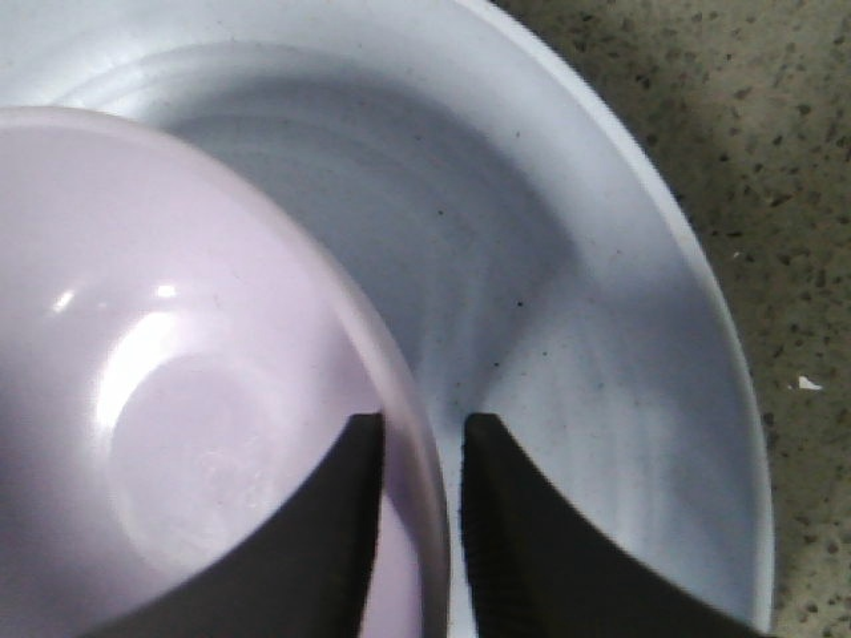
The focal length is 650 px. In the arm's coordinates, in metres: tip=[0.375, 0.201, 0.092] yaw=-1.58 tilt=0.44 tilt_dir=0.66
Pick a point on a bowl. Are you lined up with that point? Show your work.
Bowl: at (190, 348)
Spot straight below the gripper: (425, 461)
Gap right in the image: about -0.058 m
Gap up in the image: about 0.017 m
Image right, in the arm's axes = (cos(yaw), sin(yaw)) = (cos(-1.58), sin(-1.58)) = (-0.009, -1.000)
Image up, in the arm's axes = (-sin(yaw), cos(yaw)) = (1.000, -0.009)
Move = gap right * image right + gap up * image up = -0.058 * (-0.009, -1.000) + 0.017 * (1.000, -0.009) = (0.018, 0.058) m
Target = tip + move = (0.375, 0.201) + (0.018, 0.058) = (0.393, 0.259) m
Distance to move = sqrt(0.018^2 + 0.058^2) = 0.061 m
Lined up (within 0.02 m)? 0.061 >= 0.02, so no
